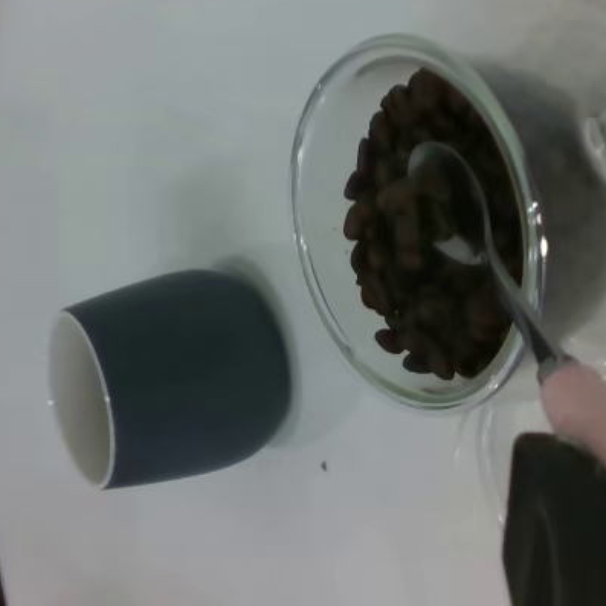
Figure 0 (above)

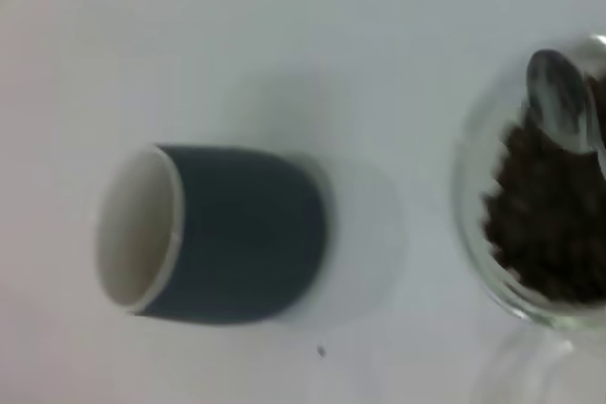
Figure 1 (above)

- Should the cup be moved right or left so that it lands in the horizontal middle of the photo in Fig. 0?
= right
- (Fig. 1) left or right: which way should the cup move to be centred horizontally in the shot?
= right
